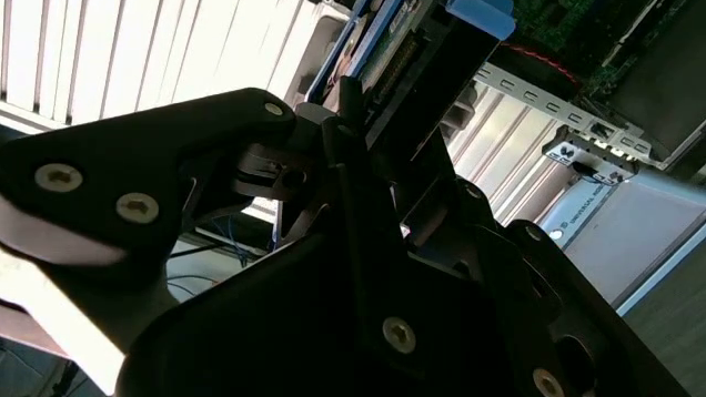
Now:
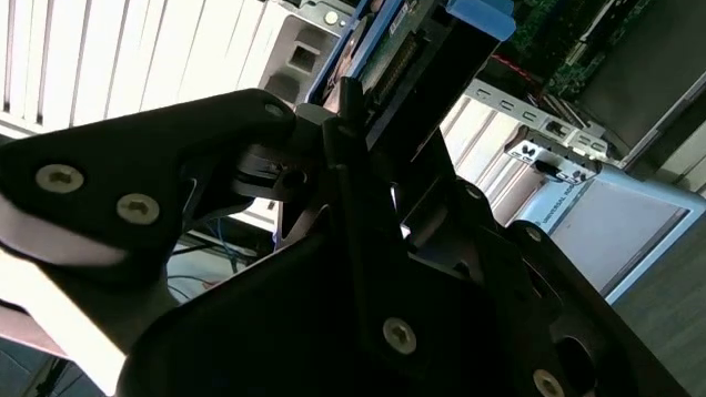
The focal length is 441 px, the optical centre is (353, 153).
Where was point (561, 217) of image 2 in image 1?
[588, 218]
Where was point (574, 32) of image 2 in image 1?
[613, 34]
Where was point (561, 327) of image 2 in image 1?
on the gripper
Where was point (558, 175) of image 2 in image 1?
[595, 176]
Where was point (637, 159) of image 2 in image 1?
[679, 160]
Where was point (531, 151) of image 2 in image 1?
[569, 152]
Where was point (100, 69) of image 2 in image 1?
[131, 70]
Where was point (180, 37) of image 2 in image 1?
[213, 38]
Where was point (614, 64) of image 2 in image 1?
[648, 66]
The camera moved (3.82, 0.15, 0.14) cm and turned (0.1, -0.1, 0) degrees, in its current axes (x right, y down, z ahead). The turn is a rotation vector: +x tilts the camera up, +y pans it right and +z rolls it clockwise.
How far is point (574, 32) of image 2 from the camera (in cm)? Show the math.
Match in image 1: (613, 34)
Lens distortion: small
Corrected for the turn = (613, 34) rotated by (-0.1, 0.1, 0) degrees = (614, 35)
Parallax in x = 614 - 574 = 40 px
Pixels from centre = 614 - 353 = 261 px
Depth = (focal length * move right - pixels from centre * move ahead) / parallax = (441 * 3.82 - 261 * 0.14) / 40 = (1684.62 - 36.54) / 40 = 1648.08 / 40 = 41.2 cm
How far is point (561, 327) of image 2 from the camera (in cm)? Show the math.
Match in image 1: it moves with the camera, so can't triangulate
Depth by eye ≈ 10.0 cm
